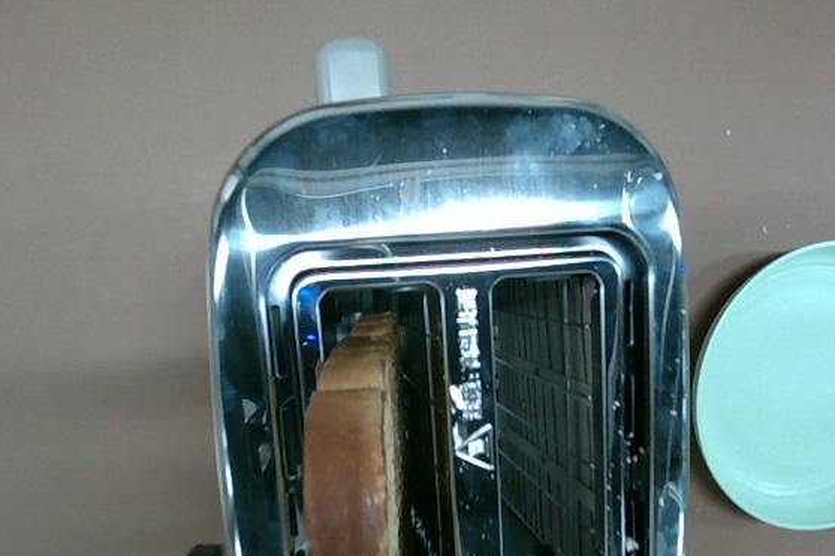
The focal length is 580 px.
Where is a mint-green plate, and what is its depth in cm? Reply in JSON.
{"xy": [792, 365], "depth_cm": 40.5}
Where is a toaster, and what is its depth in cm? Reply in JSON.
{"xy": [506, 223], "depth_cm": 17.3}
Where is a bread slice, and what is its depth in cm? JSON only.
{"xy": [353, 425], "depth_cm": 13.6}
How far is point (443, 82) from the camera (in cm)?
34.8
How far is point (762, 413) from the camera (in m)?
0.405
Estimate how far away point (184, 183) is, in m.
0.330
